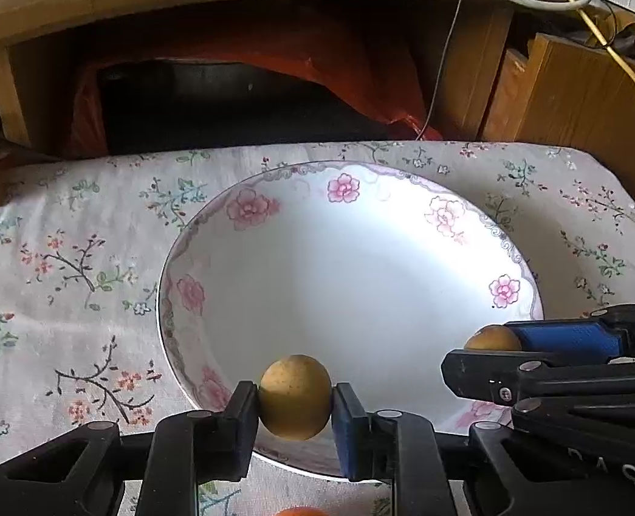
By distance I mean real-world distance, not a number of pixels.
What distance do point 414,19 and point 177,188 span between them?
0.39 m

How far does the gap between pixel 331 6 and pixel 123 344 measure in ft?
1.26

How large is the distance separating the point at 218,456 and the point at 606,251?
30.1 centimetres

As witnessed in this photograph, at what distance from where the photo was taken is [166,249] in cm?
26.5

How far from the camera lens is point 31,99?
29.3 centimetres

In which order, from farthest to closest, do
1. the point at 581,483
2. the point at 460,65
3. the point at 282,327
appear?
1. the point at 460,65
2. the point at 282,327
3. the point at 581,483

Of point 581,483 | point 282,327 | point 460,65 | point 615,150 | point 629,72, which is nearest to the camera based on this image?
point 581,483

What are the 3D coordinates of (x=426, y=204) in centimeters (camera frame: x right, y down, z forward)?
(6.5, -3.2, 26.6)

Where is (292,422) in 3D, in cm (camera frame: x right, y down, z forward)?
(-0.8, 5.1, 13.5)

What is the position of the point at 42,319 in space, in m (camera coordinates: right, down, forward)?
(-0.152, 0.032, 0.218)

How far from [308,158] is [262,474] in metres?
0.23

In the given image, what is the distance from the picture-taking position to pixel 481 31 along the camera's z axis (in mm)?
392

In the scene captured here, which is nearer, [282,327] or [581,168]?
[282,327]

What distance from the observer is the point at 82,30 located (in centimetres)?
35.3

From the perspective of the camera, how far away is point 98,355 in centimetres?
20.9

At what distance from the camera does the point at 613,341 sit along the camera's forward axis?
0.14 metres

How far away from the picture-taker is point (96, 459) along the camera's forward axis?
74 mm

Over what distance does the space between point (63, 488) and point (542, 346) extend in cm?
17.0

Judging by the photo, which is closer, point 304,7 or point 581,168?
point 581,168

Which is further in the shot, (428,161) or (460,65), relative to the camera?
(460,65)

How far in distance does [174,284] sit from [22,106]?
0.22 metres

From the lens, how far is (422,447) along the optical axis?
0.09m

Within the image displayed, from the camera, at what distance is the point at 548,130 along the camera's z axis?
361 millimetres
